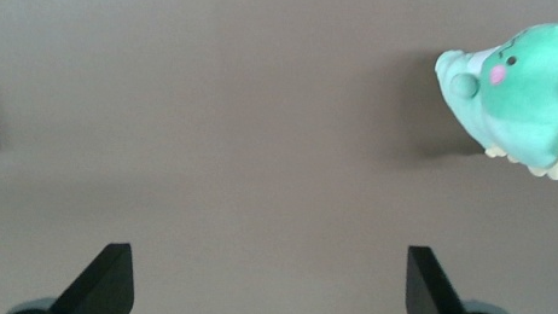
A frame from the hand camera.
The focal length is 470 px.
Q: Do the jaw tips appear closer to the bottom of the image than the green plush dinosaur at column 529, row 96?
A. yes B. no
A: A
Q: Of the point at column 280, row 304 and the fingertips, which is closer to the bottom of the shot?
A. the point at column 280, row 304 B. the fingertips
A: A
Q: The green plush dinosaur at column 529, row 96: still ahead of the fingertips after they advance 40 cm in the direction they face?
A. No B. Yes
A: A
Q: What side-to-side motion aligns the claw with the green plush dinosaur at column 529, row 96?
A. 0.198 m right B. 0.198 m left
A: A
